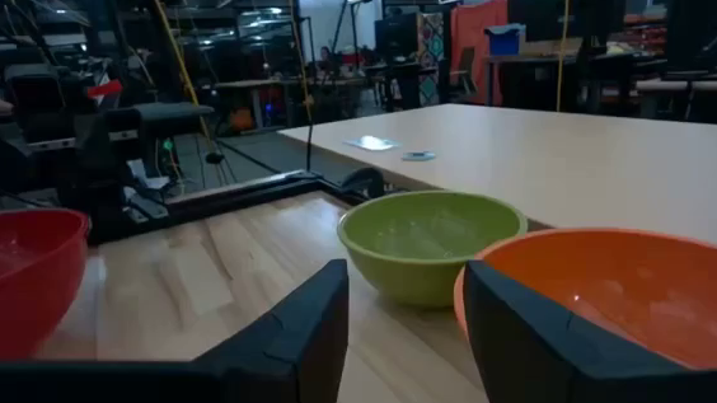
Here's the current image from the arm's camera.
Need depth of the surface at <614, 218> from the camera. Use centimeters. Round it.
49 cm
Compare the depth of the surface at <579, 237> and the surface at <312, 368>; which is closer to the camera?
the surface at <312, 368>
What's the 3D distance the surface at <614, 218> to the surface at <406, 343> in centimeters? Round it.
31 cm
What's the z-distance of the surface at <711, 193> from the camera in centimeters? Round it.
53 cm
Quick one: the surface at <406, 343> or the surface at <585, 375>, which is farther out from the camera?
the surface at <406, 343>
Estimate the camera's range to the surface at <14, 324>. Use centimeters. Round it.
26 cm
